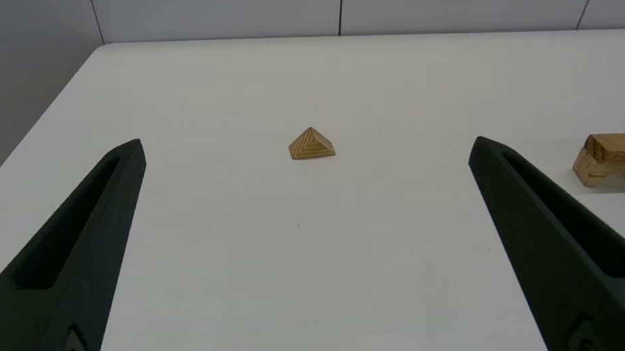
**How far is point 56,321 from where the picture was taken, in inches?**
Around 2.6in

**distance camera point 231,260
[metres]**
Around 0.359m

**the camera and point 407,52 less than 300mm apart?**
No

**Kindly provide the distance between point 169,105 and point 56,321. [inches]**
Around 20.2in

